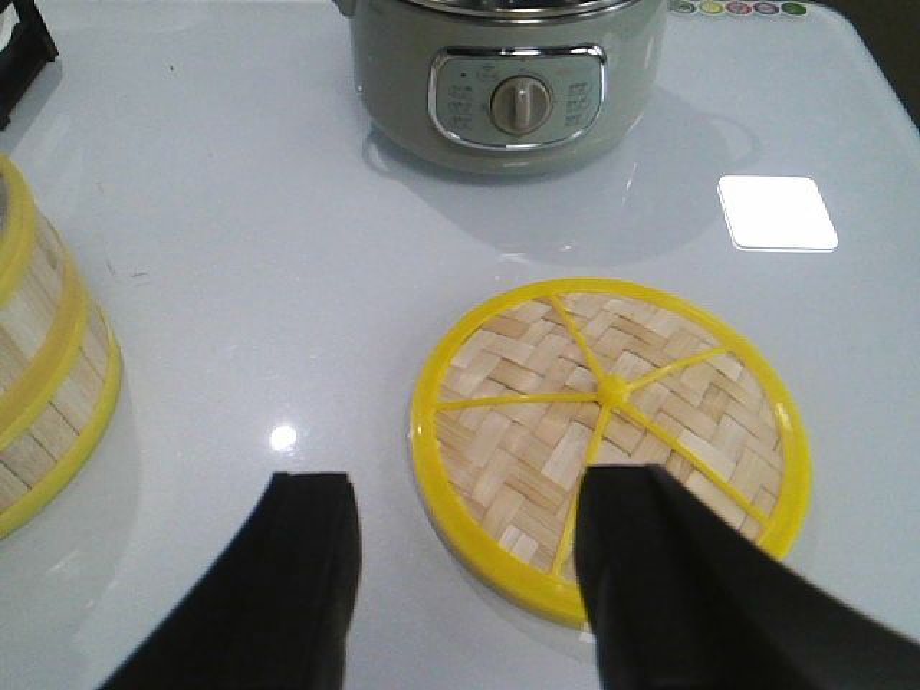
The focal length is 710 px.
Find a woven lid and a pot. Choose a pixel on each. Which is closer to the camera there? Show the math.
Woven lid: pixel (561, 377), depth ≈ 40.7 cm
Pot: pixel (480, 85), depth ≈ 47.8 cm
Compare the depths: 40.7 < 47.8
Closer to the camera: woven lid
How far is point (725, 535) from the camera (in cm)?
8.5
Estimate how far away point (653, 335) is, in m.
0.43
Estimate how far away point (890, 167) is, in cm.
58.2
